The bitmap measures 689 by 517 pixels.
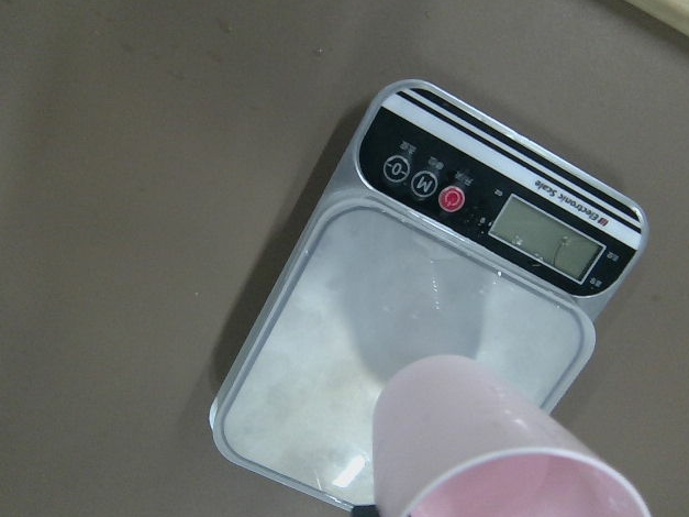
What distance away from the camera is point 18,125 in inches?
9.40

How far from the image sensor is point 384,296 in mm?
228

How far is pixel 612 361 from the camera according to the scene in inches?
11.16

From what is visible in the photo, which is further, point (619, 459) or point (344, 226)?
point (619, 459)

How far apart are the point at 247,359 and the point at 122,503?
146 mm

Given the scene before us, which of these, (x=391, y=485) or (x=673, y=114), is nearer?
(x=391, y=485)

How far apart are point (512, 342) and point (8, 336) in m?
0.257

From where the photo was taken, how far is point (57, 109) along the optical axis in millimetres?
237

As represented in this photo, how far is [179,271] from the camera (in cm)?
26.1

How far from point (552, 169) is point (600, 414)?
0.153m

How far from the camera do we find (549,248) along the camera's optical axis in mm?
242

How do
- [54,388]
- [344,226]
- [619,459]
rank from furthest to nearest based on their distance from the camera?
[619,459], [54,388], [344,226]

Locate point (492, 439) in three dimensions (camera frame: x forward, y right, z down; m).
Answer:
(0.140, 0.041, 0.050)

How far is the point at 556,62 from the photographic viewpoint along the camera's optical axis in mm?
238

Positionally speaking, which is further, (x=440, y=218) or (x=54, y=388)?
(x=54, y=388)

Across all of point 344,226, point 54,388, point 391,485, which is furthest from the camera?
point 54,388

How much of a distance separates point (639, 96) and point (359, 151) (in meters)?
0.138

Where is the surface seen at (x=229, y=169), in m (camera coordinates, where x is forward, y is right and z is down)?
(0.247, -0.056, -0.043)

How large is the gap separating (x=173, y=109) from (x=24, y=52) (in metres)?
0.069

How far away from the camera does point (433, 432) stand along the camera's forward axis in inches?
5.83

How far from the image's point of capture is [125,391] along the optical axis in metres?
0.279

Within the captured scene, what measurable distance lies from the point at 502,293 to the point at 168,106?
0.176 metres

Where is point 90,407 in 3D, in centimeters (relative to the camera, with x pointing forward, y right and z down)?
(28.1, -14.0, 8.2)
